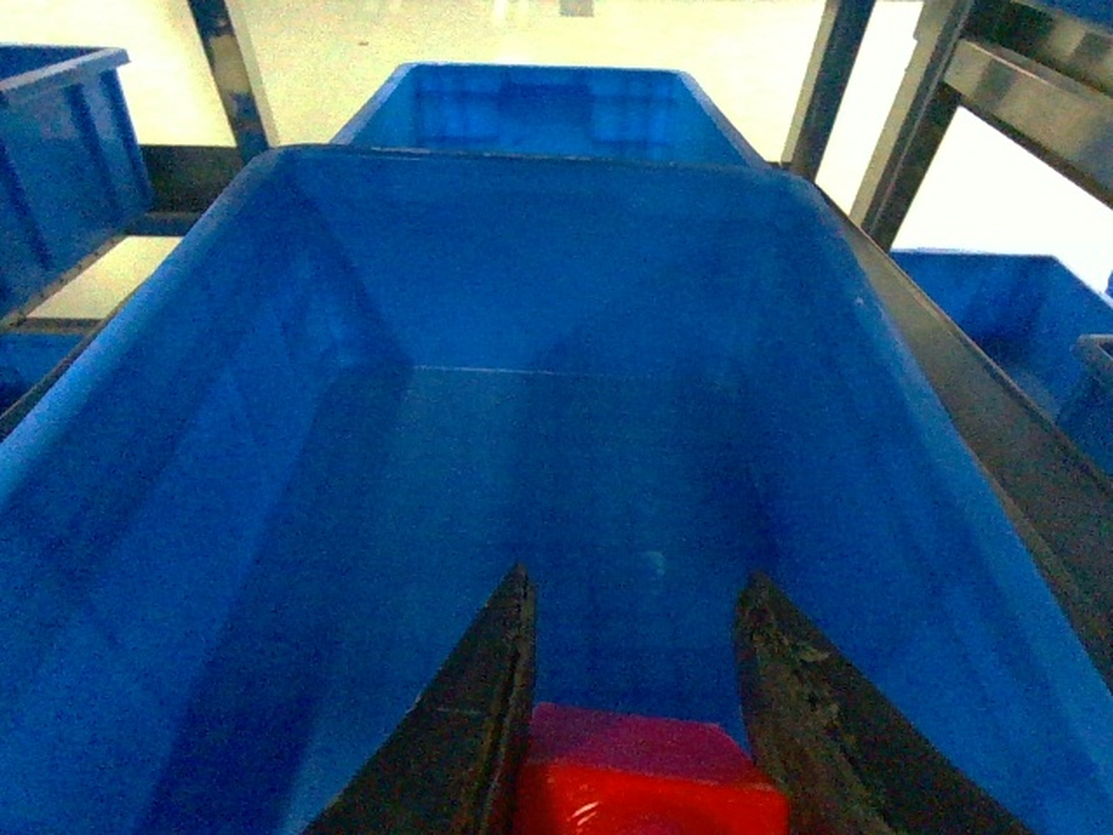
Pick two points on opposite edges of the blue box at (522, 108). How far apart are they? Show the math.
Real size ≈ 33.8 cm
Endpoints: (369, 101), (725, 119)
Size in pixels = √((725 - 369)² + (119 - 101)²) = 356 px
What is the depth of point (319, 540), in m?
0.407
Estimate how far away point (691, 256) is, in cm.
45.0
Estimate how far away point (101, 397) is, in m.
0.255
